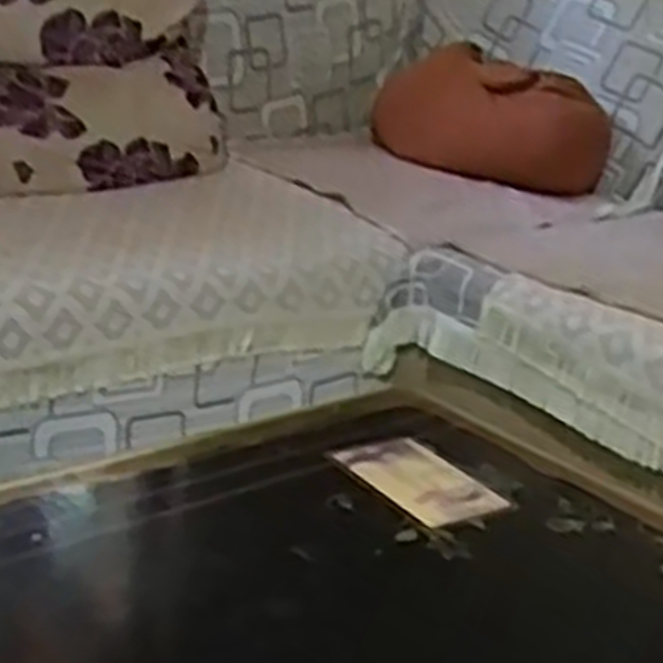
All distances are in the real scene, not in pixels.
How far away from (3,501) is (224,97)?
1.307 m

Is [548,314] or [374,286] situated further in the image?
[374,286]

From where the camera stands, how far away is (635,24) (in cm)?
212.1

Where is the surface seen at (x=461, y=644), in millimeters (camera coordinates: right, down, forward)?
(79, 191, 693)

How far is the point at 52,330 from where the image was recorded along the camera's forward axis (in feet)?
4.120

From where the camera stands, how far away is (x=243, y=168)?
5.993 feet

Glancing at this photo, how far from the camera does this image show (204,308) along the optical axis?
4.703ft

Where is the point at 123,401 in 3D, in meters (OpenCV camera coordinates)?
(-0.254, 0.086, 1.375)

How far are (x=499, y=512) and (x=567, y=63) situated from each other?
1.467 m

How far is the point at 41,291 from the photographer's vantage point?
1.257 m

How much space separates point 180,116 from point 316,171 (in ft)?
1.019

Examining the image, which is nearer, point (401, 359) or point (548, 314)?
point (548, 314)

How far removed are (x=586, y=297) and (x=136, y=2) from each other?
756 mm

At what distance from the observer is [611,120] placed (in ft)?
6.771

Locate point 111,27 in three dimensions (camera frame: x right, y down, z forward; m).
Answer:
(-0.309, -0.426, 1.585)

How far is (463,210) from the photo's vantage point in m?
1.865

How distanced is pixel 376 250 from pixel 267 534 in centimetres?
94.3

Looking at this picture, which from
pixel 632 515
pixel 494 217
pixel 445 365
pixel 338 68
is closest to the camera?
pixel 632 515

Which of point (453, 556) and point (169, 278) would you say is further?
point (169, 278)

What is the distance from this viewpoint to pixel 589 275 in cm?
165.0

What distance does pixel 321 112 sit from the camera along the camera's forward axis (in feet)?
7.078

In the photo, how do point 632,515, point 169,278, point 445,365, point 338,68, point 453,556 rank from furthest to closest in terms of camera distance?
point 338,68 → point 445,365 → point 169,278 → point 632,515 → point 453,556

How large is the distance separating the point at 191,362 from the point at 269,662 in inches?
32.53
